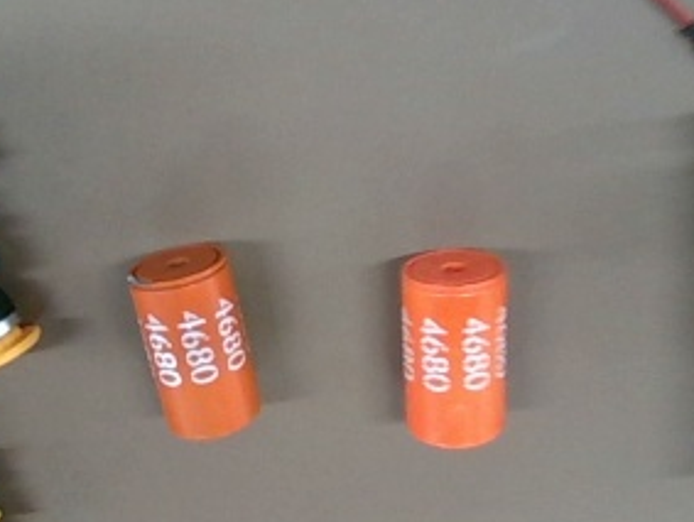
Prompt: Report the depth value at point (x=82, y=47). I need it in meters. Leave out the unit.
Response: 0.405

Prompt: camera to point (x=136, y=412) distance pls
I need it in meters. Leave out the unit.
Response: 0.468

Prompt: Let me know the depth of point (x=545, y=471). I need it in meters. Leave out the unit.
Response: 0.488

Prompt: Would you say point (x=143, y=167) or point (x=660, y=479) is farther from the camera?
Response: point (x=660, y=479)

